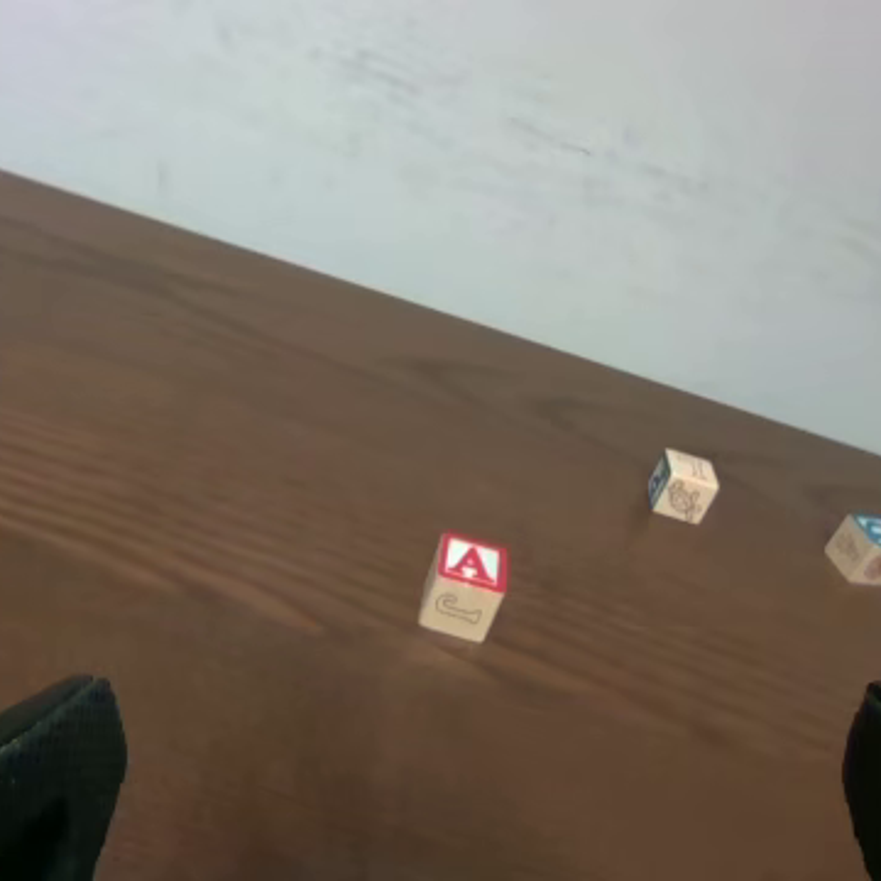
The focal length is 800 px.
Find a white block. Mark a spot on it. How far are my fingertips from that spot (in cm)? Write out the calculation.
Where the fingertips would meet: at (471, 721), depth ~ 9.5 cm
White block: at (681, 488), depth ~ 45.8 cm
Forward = object depth - fingertip depth = 45.8 - 9.5 = 36.3 cm
Right of the fingertips ~ 11.7 cm
Down from the fingertips ~ -0.6 cm
Distance = sqrt(forward**2 + right**2 + down**2) = sqrt(36.3**2 + 11.7**2 + (-0.6)**2) = 38.1 cm
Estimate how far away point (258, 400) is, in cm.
44.1
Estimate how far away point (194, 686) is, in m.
0.280
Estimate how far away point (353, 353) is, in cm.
51.8
